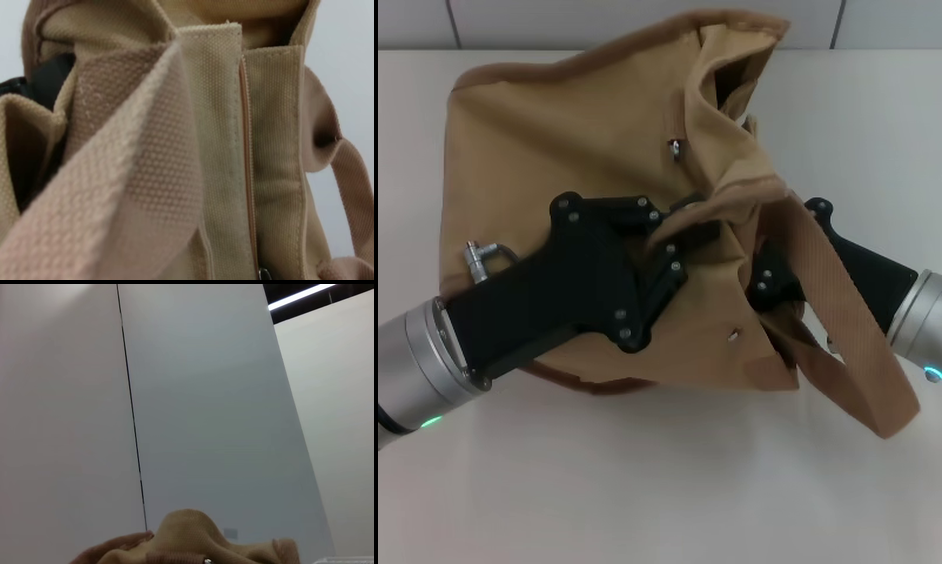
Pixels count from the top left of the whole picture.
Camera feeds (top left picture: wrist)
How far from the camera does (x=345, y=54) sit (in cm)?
49.8

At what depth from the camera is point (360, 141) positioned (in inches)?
19.27

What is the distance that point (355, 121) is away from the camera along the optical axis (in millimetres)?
493

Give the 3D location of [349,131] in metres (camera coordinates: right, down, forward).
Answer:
(0.222, -0.013, 0.498)

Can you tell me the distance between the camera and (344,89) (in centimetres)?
50.1

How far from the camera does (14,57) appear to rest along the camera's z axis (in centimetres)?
68.0

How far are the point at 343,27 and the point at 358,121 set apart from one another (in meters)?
0.13

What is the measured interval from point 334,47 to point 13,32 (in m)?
0.57

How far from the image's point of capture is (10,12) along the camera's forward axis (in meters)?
0.67

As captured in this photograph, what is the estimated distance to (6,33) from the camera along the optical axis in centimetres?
66.7

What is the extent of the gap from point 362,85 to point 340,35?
0.259 ft

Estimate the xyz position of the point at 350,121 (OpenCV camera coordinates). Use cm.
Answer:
(22.2, -2.8, 49.8)

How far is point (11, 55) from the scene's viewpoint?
676 mm

